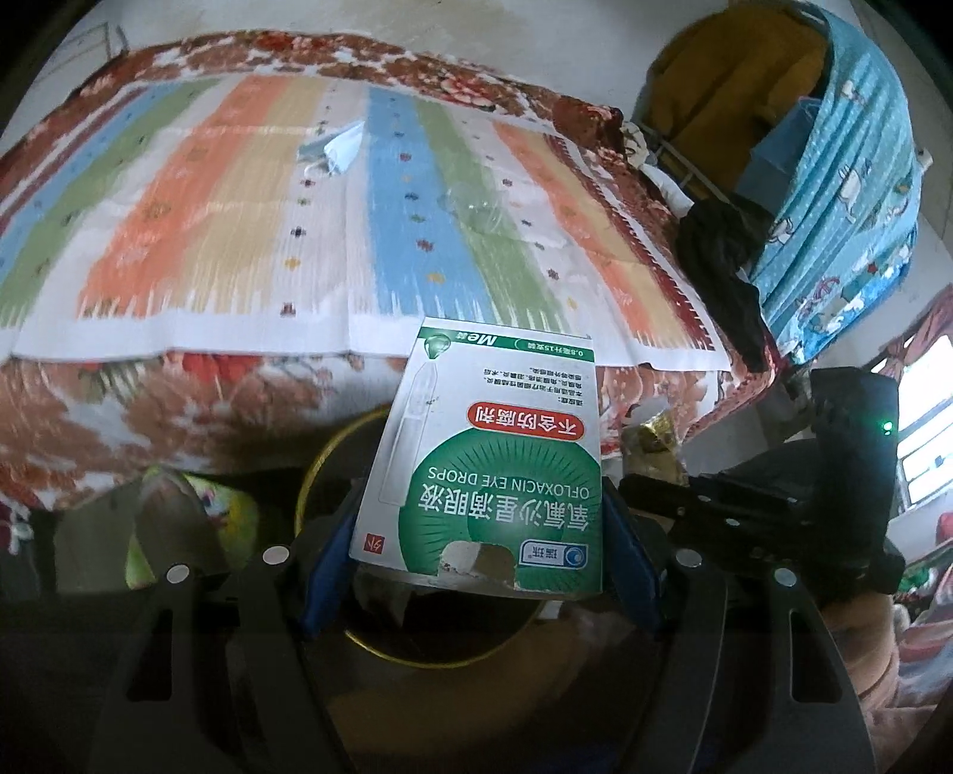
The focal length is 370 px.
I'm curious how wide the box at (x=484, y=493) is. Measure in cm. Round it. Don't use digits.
seven centimetres
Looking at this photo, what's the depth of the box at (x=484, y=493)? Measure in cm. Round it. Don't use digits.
ten centimetres
